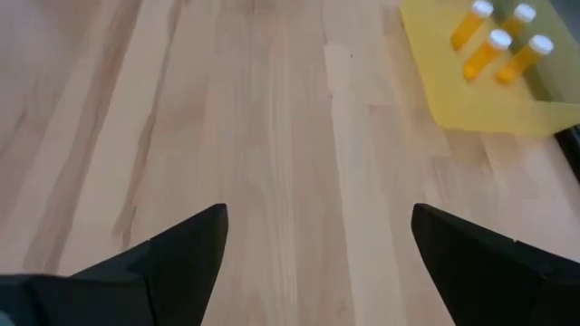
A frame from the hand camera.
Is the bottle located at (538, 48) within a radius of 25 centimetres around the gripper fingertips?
no

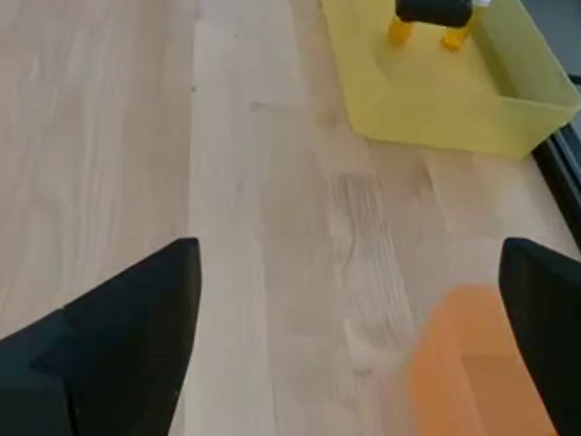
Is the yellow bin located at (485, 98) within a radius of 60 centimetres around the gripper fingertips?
yes

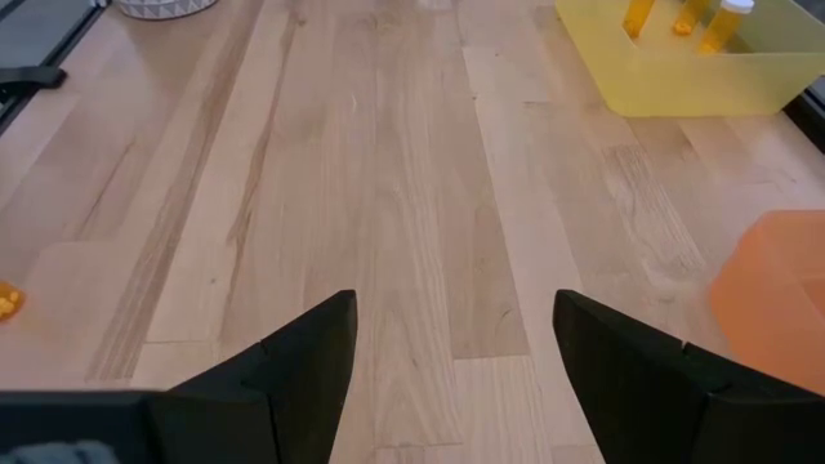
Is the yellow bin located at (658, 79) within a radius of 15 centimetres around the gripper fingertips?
no

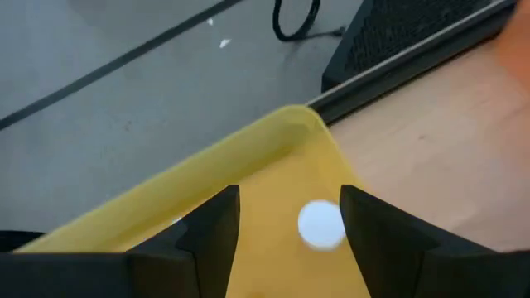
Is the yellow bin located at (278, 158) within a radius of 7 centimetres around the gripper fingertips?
no

